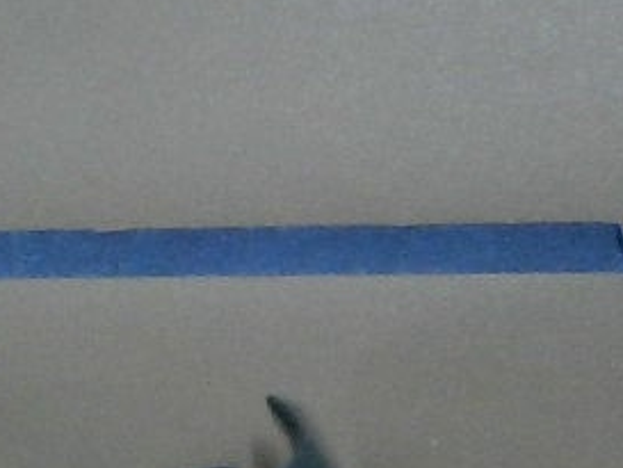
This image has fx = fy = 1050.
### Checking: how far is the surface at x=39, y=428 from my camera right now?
21.2 cm

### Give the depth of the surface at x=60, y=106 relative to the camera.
21.4 cm

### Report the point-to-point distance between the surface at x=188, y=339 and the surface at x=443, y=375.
5.1 cm

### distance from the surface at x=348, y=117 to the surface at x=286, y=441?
6.6 cm

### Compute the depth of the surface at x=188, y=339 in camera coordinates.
21.1 cm

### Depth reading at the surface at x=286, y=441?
20.9 cm

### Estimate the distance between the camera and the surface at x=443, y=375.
20.9 cm

